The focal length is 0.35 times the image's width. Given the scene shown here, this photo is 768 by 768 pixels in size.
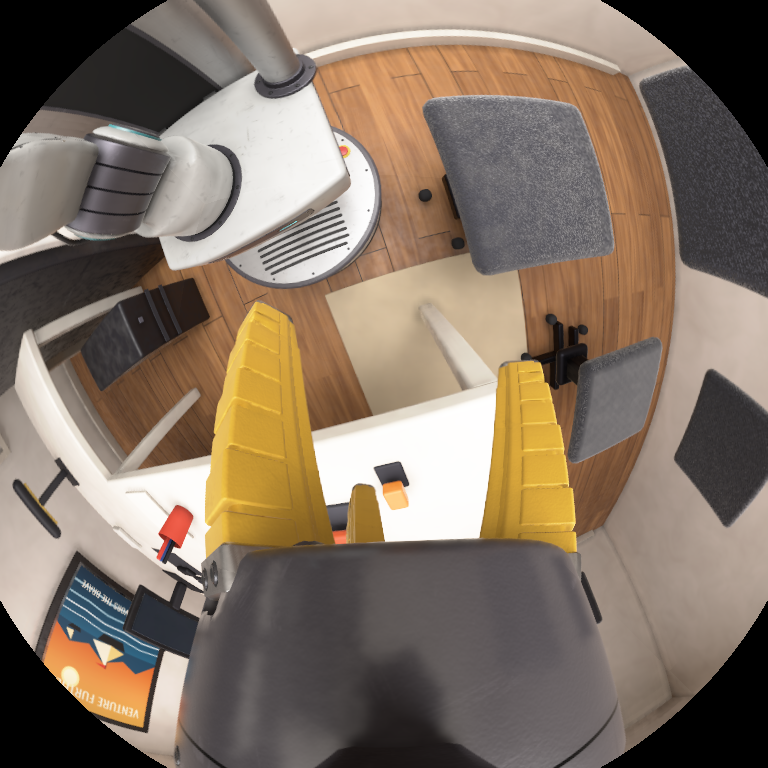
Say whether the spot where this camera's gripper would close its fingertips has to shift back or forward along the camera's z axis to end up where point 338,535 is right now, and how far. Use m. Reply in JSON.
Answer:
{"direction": "forward", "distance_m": 0.339}

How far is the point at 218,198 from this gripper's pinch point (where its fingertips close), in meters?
0.33

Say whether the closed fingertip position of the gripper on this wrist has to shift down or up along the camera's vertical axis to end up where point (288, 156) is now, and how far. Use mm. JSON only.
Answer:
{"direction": "up", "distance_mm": 302}

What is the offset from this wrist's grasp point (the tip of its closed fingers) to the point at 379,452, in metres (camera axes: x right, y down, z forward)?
(-0.008, 0.101, 0.292)

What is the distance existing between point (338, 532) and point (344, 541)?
0.91 inches

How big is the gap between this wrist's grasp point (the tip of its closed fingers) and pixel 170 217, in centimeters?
31.9

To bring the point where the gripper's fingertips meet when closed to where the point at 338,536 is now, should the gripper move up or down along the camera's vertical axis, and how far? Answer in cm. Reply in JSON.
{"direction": "down", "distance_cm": 29.8}

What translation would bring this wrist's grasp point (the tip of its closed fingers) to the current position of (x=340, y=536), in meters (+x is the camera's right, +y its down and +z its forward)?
(-0.089, 0.297, 0.337)

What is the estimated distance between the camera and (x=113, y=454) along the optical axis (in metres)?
1.40

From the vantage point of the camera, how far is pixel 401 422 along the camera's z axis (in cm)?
40.5

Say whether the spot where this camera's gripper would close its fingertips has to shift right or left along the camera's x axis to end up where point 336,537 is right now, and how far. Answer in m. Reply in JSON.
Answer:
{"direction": "left", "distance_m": 0.098}

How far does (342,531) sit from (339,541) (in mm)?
24

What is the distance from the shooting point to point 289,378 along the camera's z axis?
0.08 meters

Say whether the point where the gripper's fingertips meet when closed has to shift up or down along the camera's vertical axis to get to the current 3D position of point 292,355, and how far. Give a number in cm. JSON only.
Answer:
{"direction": "up", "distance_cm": 2.2}

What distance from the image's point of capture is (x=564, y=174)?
36.6 centimetres

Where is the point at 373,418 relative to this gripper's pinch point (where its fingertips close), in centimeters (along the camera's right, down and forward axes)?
(-1.8, 4.5, 30.0)

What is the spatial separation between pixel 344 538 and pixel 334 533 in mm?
25

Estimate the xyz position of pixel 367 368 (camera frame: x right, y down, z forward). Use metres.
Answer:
(-0.072, -0.068, 1.157)

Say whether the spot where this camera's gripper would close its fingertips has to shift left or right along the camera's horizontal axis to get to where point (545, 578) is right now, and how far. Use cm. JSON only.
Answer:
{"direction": "right", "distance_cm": 2.1}

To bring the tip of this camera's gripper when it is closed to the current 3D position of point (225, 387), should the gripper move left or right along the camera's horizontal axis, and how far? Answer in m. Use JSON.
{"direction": "left", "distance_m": 0.049}
